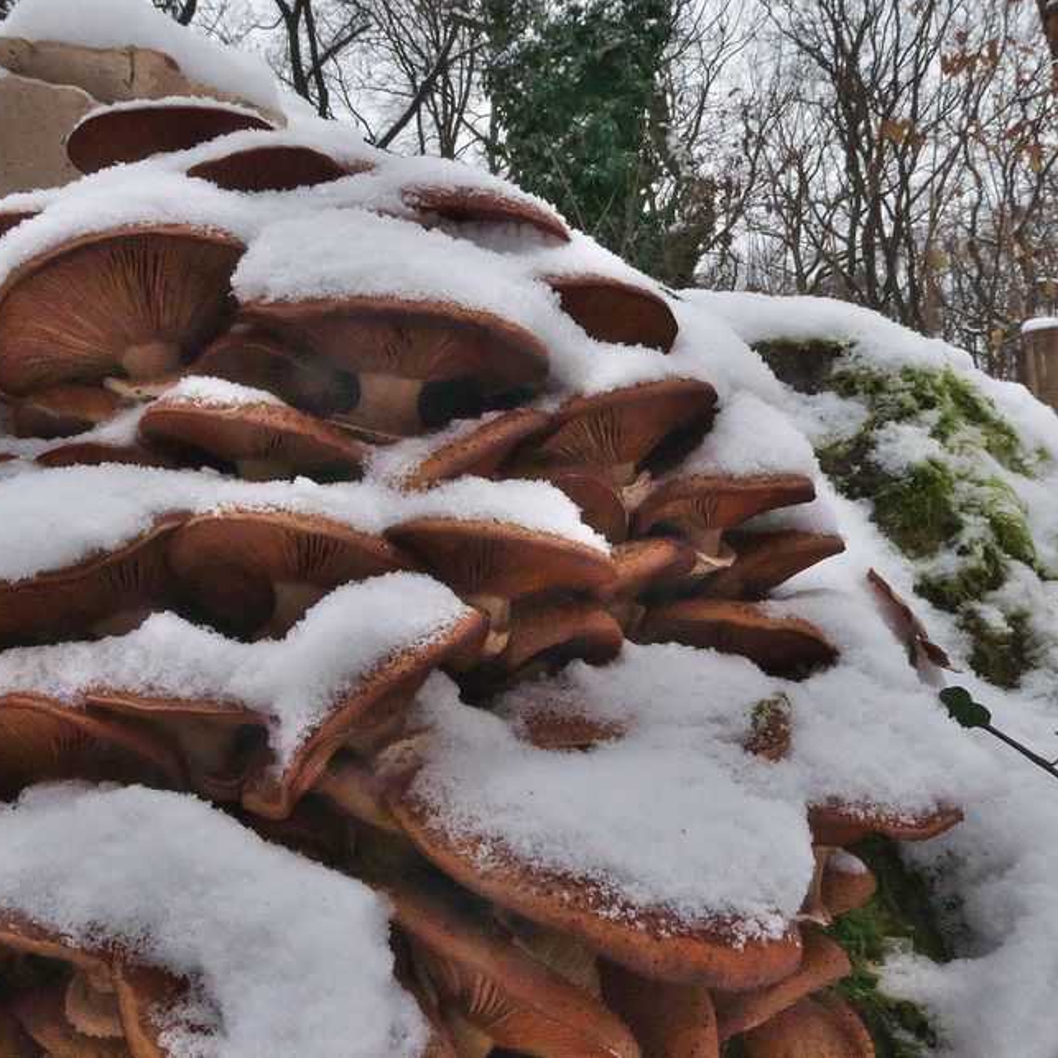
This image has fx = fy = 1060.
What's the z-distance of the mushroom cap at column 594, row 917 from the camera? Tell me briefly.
Roughly 200 millimeters from the viewpoint.
